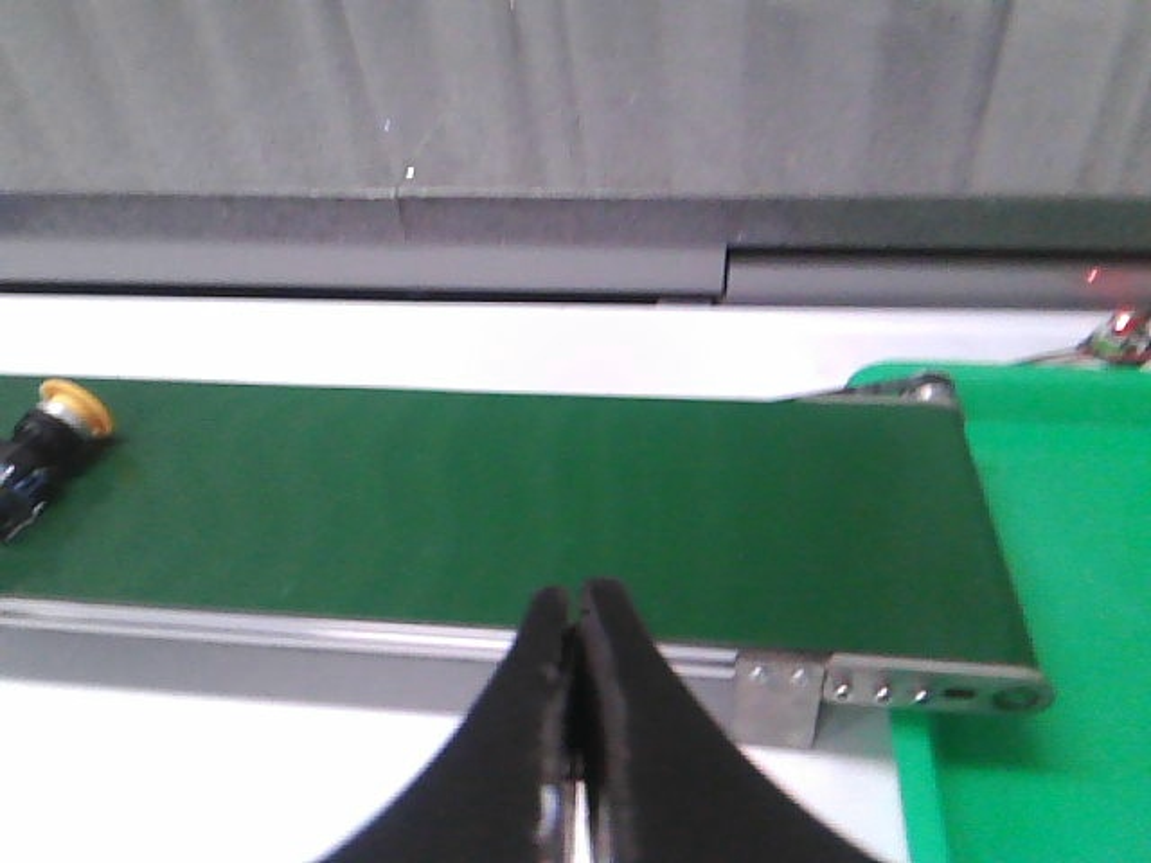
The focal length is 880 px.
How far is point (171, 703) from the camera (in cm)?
41.5
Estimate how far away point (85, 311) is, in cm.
65.8
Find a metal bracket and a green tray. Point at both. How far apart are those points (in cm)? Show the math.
Metal bracket: pixel (777, 684), depth ≈ 34.4 cm
Green tray: pixel (1049, 786), depth ≈ 35.4 cm
Gap across the image ≈ 11.8 cm
Depth gap = 35.4 − 34.4 = 1.0 cm
Distance = √(gap across the image² + depth gap²) = √(11.8² + 1.0²) = 11.8 cm
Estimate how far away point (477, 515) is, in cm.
39.8
